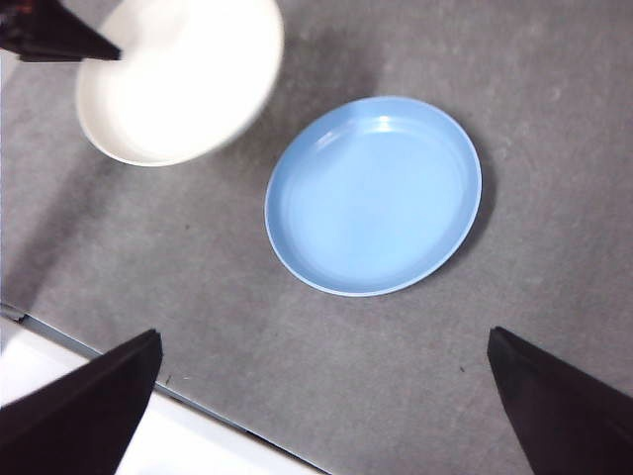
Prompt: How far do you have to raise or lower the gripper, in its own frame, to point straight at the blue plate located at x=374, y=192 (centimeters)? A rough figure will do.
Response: Down 4 cm.

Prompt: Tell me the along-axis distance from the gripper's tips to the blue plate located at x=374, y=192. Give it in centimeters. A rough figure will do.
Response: 30 cm.

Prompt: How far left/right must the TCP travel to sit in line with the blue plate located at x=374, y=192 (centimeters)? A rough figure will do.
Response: Right 5 cm.

